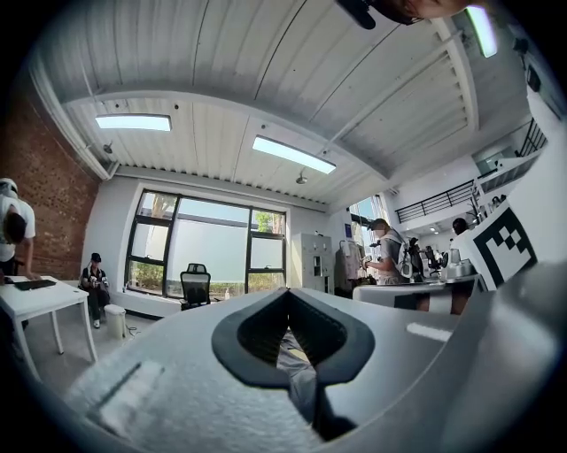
Q: Could you check if the spot at pixel (174, 144) is closer to the camera than 3 m?
a) No b) Yes
A: b) Yes
Q: Relative to the spot at pixel (197, 298), how far back does the spot at pixel (178, 261) sit?
a) 0.11 m b) 0.49 m c) 0.23 m d) 0.05 m
A: b) 0.49 m
Q: Give the depth of the spot at pixel (171, 184) relative to the camera.
a) 1.29 m b) 2.19 m
A: b) 2.19 m
Q: What is the distance between the camera and the spot at pixel (398, 189)?
a) 3.87 m b) 6.30 m c) 10.27 m
A: b) 6.30 m
Q: Depth to the spot at pixel (217, 247), please.
a) 4.15 m b) 2.62 m
A: b) 2.62 m
Q: From this vantage point, how far off is the spot at pixel (177, 203)?
a) 2.40 m b) 1.44 m
A: a) 2.40 m
